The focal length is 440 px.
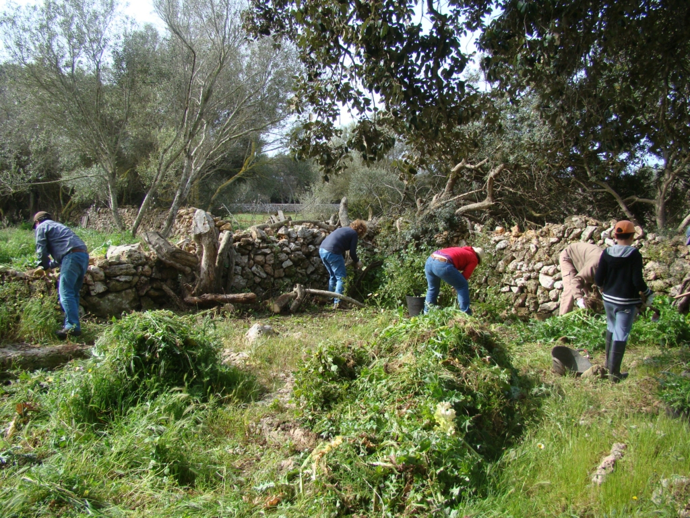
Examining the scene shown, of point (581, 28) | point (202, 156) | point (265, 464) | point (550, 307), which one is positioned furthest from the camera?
point (202, 156)

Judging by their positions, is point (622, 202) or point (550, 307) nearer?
point (550, 307)

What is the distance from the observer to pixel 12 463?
274cm

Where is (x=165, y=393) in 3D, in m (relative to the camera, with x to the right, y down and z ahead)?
(-1.44, 1.08, 3.54)

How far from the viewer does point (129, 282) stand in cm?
677

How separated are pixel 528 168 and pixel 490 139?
123 cm

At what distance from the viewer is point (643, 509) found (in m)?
2.28

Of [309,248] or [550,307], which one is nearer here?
[550,307]

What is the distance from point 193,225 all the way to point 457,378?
5326mm

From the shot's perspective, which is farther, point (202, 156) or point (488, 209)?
point (202, 156)

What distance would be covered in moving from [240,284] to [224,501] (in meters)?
5.52

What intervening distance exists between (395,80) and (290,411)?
2.75m

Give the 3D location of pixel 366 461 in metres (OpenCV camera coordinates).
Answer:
(0.13, 1.20, 2.61)

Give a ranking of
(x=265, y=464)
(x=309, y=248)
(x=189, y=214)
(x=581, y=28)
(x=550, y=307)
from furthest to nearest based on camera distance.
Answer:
(x=189, y=214), (x=309, y=248), (x=550, y=307), (x=581, y=28), (x=265, y=464)

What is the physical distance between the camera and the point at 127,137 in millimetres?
16703

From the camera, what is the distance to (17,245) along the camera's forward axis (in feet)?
36.2

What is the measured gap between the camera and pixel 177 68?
14.1 metres

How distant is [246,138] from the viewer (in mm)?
19016

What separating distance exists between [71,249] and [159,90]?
11.5 meters

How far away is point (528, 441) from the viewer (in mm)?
3012

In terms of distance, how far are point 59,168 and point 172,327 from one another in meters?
18.1

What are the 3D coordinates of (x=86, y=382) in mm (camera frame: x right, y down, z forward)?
(-2005, 959, 3424)

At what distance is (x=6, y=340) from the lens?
4.82 metres
